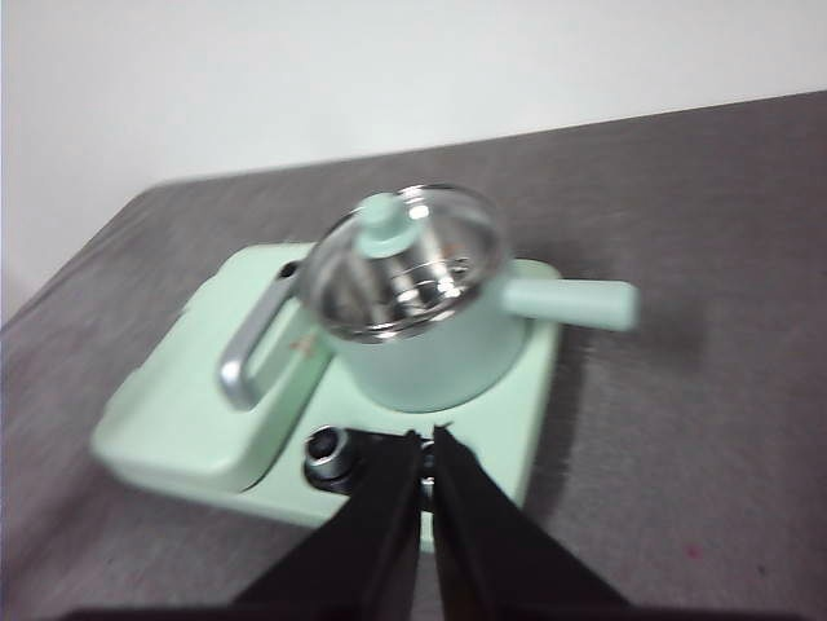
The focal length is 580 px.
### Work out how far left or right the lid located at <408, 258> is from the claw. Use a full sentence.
Taken left-right from the claw, the lid located at <408, 258> is located 11 millimetres to the left.

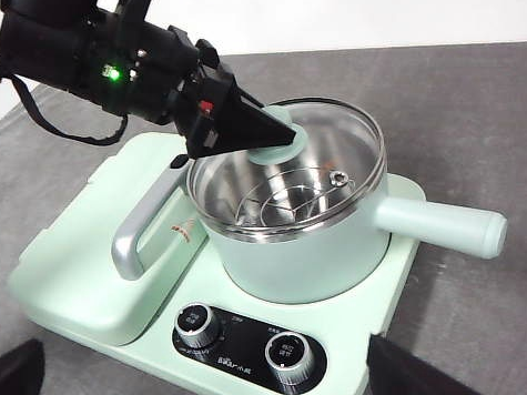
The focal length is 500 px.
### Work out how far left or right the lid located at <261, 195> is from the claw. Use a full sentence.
Taken left-right from the claw, the lid located at <261, 195> is located 44 millimetres to the right.

